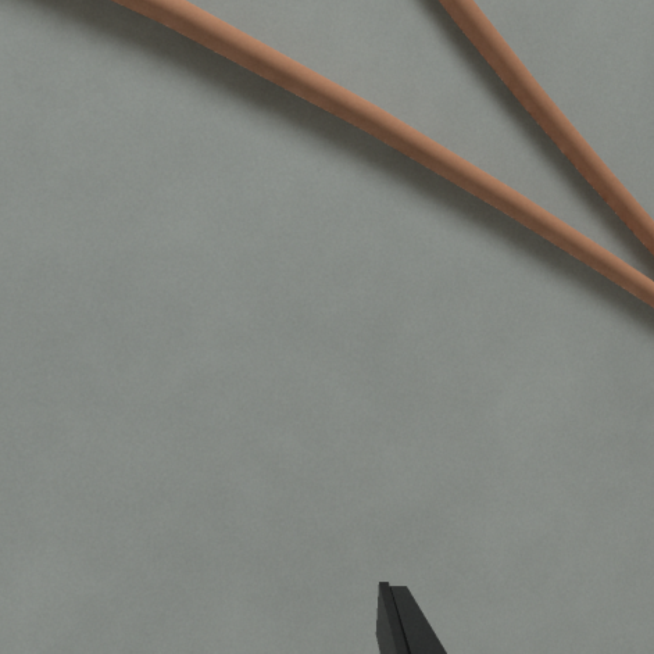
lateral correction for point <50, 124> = left
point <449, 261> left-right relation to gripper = right
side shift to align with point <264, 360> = 20 mm to the right
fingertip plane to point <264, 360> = 56 mm
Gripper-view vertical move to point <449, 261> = up
